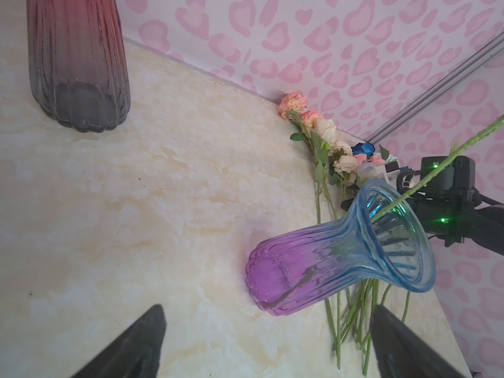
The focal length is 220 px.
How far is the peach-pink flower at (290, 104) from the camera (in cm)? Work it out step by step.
True size: about 7.6 cm
Edge pixels: (279, 111), (306, 97)
Apparent size = sqrt((306 - 279)^2 + (111 - 97)^2) = 30 px
Distance from the camera = focal length * true size / apparent size = 220 * 7.6 / 30 = 55.7 cm
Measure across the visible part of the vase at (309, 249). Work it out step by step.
True size: about 22.1 cm
Edge pixels: (248, 260), (423, 231)
Apparent size = sqrt((423 - 248)^2 + (260 - 231)^2) = 177 px
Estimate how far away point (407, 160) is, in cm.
78.0
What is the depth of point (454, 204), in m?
0.339
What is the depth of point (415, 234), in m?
0.223
